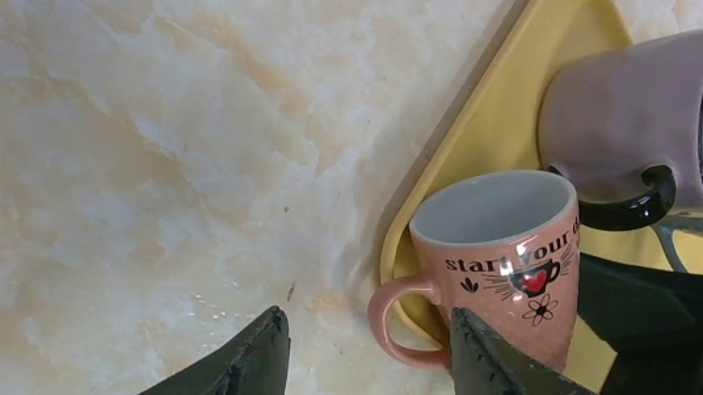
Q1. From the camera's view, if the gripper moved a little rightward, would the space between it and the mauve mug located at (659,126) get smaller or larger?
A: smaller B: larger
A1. A

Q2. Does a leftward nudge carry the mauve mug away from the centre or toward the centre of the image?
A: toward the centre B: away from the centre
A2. A

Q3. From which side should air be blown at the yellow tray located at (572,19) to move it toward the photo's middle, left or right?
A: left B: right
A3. B

